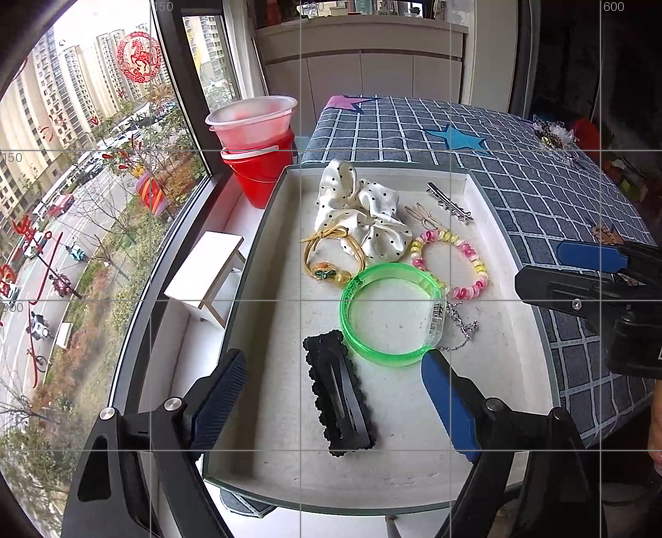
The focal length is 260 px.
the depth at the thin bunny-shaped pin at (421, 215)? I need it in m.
Approximately 0.236 m.
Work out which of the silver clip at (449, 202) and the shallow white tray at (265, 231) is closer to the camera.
Pretty sure it's the shallow white tray.
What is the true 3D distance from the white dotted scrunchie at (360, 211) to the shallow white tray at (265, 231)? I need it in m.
It comes to 0.081 m.
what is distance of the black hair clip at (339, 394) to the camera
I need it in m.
Estimated at 0.146 m.
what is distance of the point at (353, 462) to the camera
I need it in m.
The camera is 0.126 m from the point at (353, 462).
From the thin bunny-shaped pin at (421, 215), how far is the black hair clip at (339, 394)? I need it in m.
It's about 0.183 m.
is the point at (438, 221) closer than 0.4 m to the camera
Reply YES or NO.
YES
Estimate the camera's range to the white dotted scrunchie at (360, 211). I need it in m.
Its depth is about 0.205 m.
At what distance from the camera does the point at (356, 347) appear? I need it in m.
Estimated at 0.159 m.
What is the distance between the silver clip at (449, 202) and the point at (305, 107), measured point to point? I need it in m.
Looks like 1.408 m.
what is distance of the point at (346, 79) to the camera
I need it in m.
The depth is 1.082 m.
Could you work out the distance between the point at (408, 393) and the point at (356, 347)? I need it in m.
About 0.046 m.
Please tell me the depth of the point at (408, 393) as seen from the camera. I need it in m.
It's 0.147 m away.
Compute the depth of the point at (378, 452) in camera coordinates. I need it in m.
Its depth is about 0.128 m.
